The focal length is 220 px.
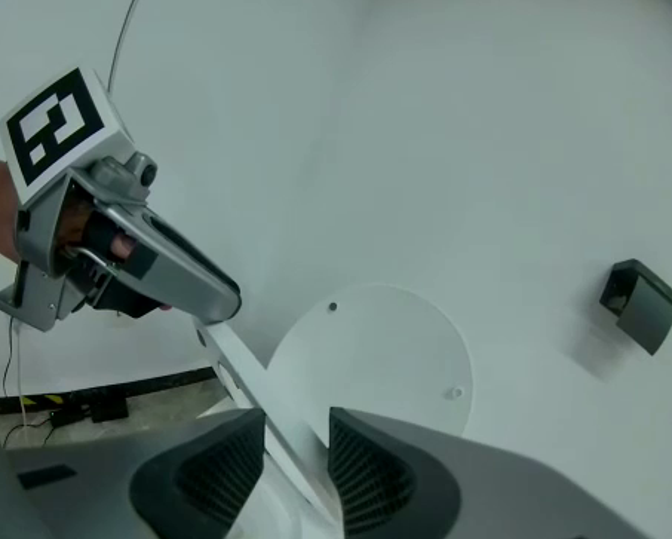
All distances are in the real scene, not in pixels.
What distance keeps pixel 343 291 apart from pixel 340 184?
0.51 metres

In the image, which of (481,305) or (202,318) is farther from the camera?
(481,305)

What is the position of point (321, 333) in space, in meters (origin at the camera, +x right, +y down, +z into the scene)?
(-0.028, 0.125, 0.427)

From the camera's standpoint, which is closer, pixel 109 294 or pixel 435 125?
pixel 109 294

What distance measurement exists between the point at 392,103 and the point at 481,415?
979 millimetres

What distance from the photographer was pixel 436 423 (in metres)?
0.29

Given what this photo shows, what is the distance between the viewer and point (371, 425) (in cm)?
8.3

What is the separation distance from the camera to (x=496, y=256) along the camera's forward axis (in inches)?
20.27

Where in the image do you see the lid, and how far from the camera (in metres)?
(379, 357), 0.367 metres

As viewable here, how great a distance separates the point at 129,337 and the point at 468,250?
1083mm

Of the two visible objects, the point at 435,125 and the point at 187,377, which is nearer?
the point at 435,125

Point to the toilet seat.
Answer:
(258, 401)

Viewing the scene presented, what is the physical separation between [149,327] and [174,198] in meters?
0.46

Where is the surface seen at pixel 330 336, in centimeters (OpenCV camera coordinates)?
(-1.0, 12.8, 41.8)

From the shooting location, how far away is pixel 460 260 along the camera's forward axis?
1.857ft

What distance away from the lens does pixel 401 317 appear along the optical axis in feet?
1.20

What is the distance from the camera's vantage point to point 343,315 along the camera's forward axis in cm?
41.6

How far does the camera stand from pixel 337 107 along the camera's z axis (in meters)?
0.82

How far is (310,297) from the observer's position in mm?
835
